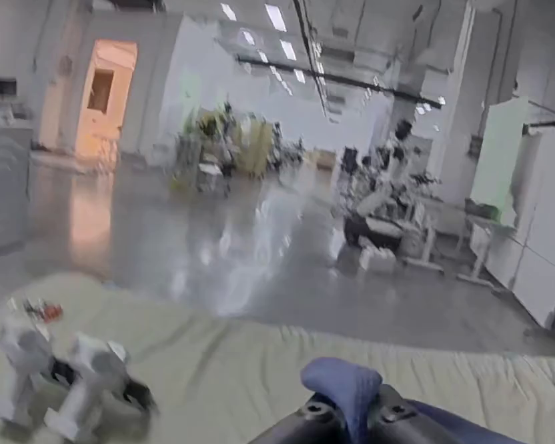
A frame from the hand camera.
> Find the depth of pixel 94,193. (Unit: m) Return JSON.
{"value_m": 4.59}
> What's the range from the camera to pixel 331,62? (Unit: m) Return JSON.
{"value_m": 7.44}
> Which is farther away in this picture, pixel 345,300 or pixel 502,215? Return JSON.
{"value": "pixel 502,215"}
